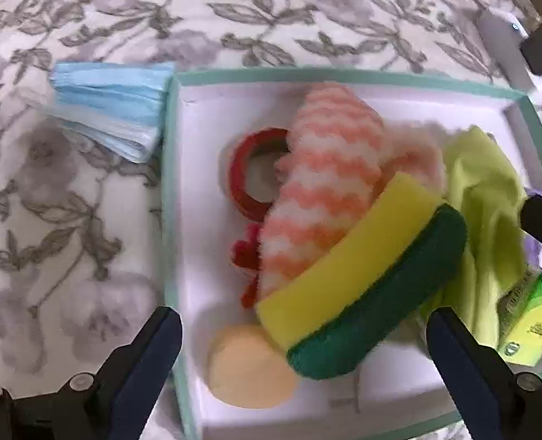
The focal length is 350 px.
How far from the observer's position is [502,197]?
16.7cm

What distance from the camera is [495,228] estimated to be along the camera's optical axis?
16.5cm

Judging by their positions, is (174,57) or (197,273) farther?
(174,57)

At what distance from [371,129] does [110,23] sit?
256mm

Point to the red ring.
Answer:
(247,175)

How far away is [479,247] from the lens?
0.17 m

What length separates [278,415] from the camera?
178 millimetres

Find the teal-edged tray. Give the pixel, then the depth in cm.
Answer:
(537, 132), 22.7 cm

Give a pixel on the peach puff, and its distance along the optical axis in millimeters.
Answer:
(247, 371), 162 millimeters

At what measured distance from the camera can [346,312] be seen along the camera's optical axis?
5.01 inches

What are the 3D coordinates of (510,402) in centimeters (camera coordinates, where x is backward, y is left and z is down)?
(-5.8, -5.5, 4.4)

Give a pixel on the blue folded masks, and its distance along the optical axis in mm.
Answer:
(112, 108), 203 mm

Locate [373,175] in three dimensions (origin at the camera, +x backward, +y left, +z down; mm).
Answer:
(-158, -48, -21)

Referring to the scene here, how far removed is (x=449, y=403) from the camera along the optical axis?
0.18 meters

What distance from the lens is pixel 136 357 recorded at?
0.09 m

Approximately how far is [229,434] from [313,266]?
119 mm

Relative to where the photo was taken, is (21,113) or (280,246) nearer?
(280,246)

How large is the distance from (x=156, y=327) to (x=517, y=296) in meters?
0.20

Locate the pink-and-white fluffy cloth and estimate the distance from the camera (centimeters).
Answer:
(326, 180), 15.7 centimeters

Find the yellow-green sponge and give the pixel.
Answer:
(359, 276)

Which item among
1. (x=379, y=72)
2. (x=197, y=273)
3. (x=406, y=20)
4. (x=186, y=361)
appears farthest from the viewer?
(x=406, y=20)

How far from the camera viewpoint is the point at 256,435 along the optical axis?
0.569ft

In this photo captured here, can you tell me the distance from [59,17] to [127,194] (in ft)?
0.70
